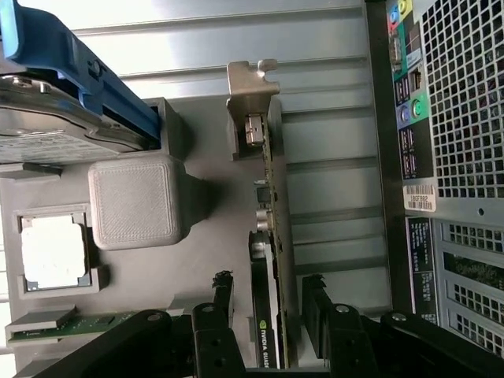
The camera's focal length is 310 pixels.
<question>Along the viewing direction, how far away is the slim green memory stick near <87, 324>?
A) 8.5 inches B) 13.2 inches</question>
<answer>A</answer>
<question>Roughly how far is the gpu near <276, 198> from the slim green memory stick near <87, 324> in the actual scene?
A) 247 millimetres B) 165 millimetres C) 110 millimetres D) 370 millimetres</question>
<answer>B</answer>
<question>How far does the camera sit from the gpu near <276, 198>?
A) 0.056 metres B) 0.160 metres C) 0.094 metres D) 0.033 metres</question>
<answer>B</answer>
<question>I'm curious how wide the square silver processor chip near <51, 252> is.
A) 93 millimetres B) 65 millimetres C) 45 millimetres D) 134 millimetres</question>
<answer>C</answer>
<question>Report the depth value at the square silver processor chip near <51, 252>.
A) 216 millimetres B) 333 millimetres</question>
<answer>A</answer>
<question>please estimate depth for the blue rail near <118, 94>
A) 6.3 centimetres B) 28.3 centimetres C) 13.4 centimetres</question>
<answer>C</answer>
